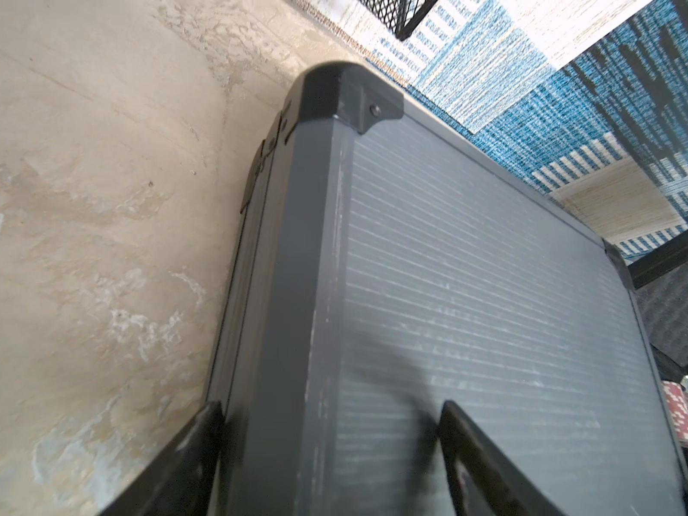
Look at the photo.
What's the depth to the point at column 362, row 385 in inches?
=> Maybe 3.2 inches.
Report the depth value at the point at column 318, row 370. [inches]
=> Around 2.9 inches.
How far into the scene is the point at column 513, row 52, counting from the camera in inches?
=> It's roughly 12.9 inches from the lens.
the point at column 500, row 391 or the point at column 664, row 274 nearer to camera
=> The point at column 500, row 391 is closer.
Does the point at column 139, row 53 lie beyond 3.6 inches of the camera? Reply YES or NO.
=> YES.
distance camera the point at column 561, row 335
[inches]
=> 6.3 inches from the camera.
